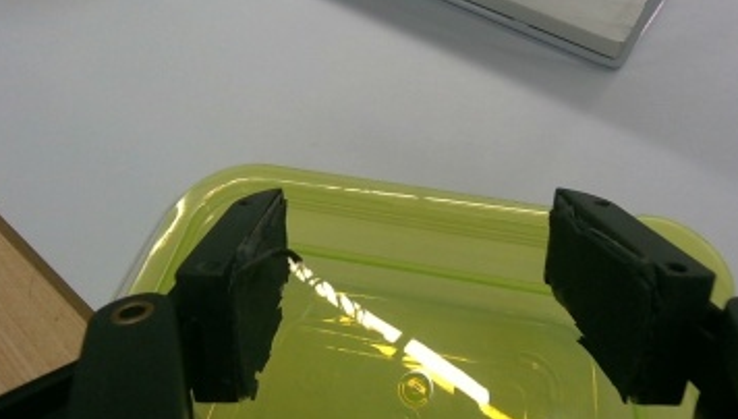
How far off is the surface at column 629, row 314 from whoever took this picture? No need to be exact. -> approx. 3 in
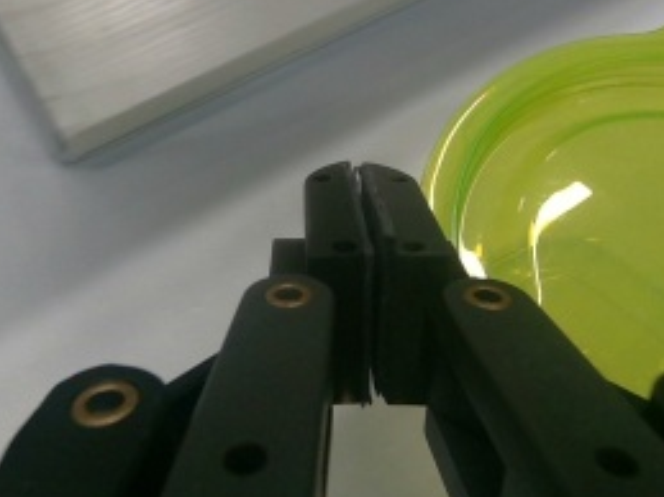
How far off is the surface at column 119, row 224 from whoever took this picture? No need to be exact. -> approx. 7 in
